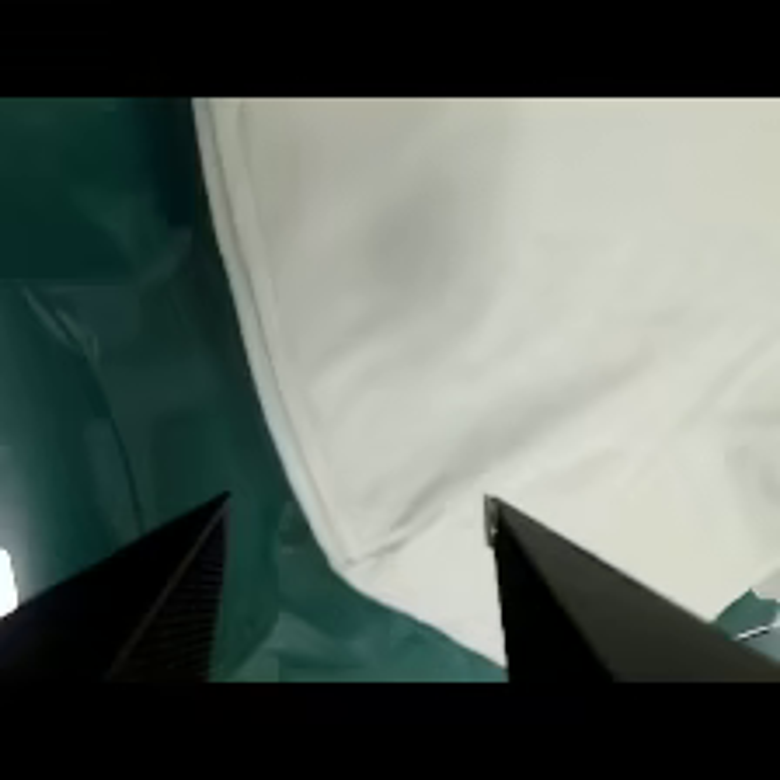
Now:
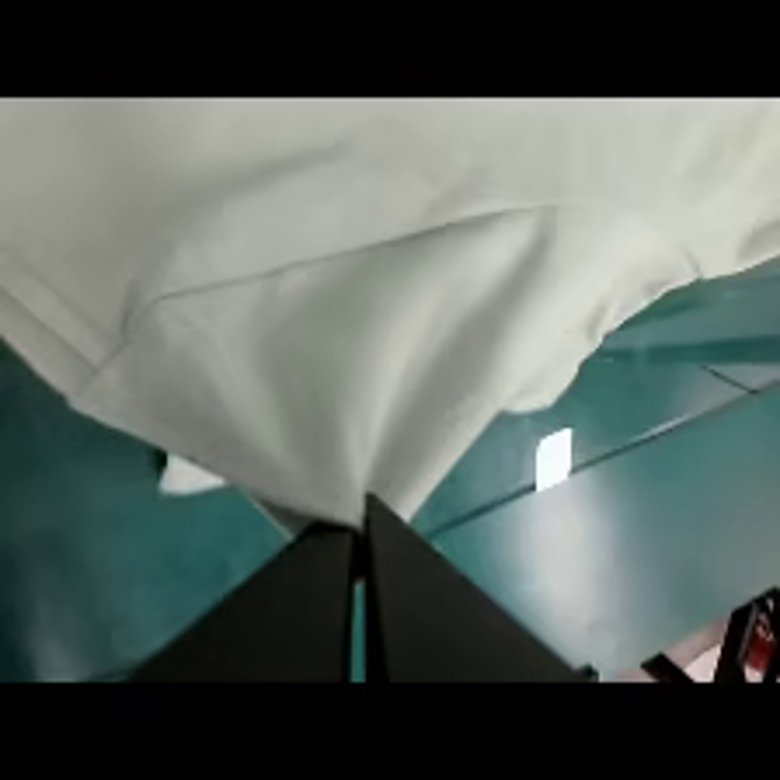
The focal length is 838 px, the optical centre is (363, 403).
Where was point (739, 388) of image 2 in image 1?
out of view
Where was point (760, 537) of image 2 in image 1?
out of view
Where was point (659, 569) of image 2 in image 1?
out of view
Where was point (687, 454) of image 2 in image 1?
out of view
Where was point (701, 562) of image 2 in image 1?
out of view
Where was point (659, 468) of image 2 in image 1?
out of view
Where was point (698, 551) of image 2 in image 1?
out of view
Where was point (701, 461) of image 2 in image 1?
out of view
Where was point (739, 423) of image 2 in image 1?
out of view
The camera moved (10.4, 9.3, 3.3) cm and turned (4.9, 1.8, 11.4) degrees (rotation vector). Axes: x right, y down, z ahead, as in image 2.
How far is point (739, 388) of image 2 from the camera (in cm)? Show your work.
Match in image 1: out of view, so can't triangulate
Estimated depth ≈ 45.5 cm
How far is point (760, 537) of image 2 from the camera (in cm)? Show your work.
Match in image 1: out of view, so can't triangulate
Estimated depth ≈ 52.1 cm
